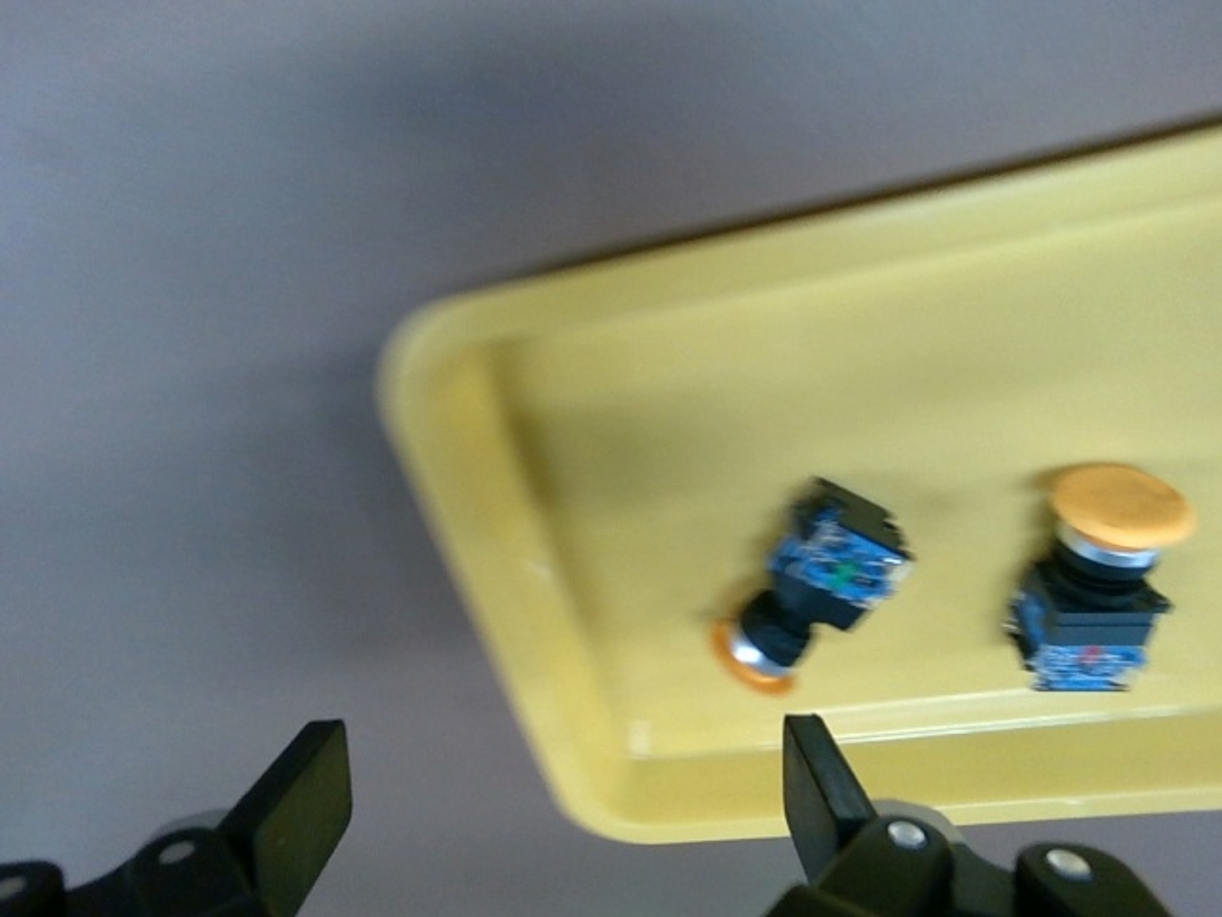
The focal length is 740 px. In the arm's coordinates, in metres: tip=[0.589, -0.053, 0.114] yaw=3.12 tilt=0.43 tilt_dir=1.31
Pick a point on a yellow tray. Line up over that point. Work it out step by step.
Yellow tray: pixel (608, 428)
Where the gripper would land: (616, 455)
Gap right in the picture ~ -0.003 m
Gap up in the picture ~ 0.010 m
Picture right, in the arm's axes = (cos(yaw), sin(yaw)) = (cos(3.12), sin(3.12)) = (-1.000, 0.022)
Picture up, in the arm's axes = (-sin(yaw), cos(yaw)) = (-0.022, -1.000)
Move = gap right * picture right + gap up * picture up = -0.003 * (-1.000, 0.022) + 0.010 * (-0.022, -1.000) = (0.003, -0.010) m
Goal = tip + move = (0.589, -0.053) + (0.003, -0.010) = (0.592, -0.063) m
Distance to move = sqrt(0.003**2 + (-0.010)**2) = 0.010 m
Already lined up (within 0.02 m)? 0.010 < 0.02, so yes
